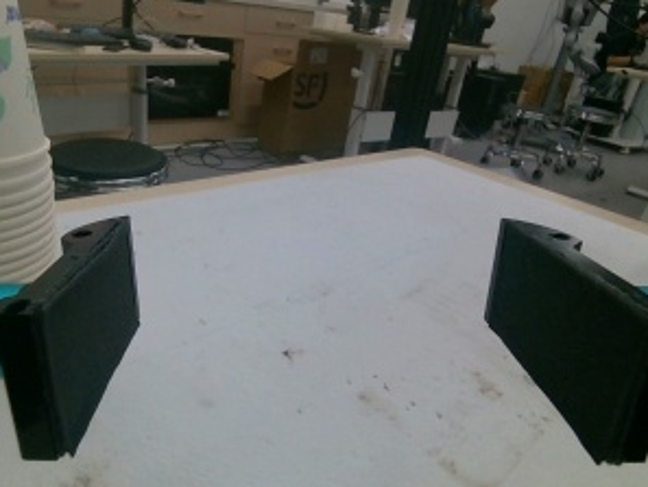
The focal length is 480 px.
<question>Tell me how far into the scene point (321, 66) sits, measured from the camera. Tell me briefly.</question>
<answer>Maybe 266.3cm.</answer>
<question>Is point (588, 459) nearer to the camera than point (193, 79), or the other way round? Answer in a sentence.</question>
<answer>The closer one is point (588, 459).</answer>
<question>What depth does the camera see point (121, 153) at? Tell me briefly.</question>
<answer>119.3cm from the camera.</answer>
